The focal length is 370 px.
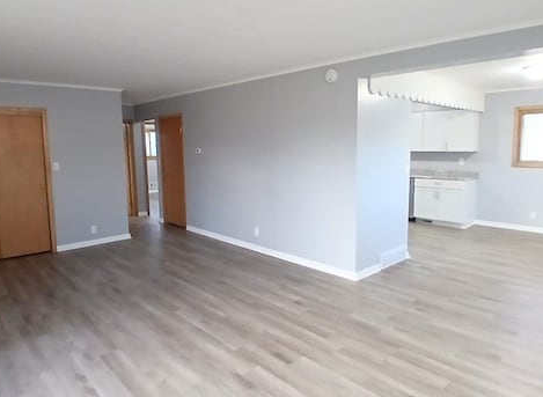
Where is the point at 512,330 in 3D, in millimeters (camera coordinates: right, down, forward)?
(1958, 1068, 2942)

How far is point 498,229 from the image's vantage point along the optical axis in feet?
20.5

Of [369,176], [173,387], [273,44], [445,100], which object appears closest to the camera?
[173,387]

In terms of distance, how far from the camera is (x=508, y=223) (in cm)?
627

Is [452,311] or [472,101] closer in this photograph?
[452,311]

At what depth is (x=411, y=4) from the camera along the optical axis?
224 centimetres

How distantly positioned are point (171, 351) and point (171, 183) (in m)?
4.63

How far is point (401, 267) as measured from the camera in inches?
176

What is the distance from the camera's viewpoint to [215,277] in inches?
172

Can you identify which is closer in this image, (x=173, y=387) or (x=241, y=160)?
(x=173, y=387)

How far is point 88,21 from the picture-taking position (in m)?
2.64

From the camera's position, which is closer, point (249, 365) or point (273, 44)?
point (249, 365)

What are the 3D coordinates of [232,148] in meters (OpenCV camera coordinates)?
(-0.57, -0.74, 5.49)

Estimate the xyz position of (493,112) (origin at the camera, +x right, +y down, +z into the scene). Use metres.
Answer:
(3.95, -1.52, 6.23)

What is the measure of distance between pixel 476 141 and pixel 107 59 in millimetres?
6053

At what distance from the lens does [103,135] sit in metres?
5.80

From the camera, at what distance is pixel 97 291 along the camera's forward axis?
407 cm

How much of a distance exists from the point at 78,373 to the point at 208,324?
974mm

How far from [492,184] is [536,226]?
0.97 meters

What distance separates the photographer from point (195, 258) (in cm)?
508

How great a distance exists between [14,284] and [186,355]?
274 centimetres

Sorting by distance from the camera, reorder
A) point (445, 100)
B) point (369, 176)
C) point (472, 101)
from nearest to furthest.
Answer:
point (369, 176) < point (445, 100) < point (472, 101)

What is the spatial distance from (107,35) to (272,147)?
7.75 feet
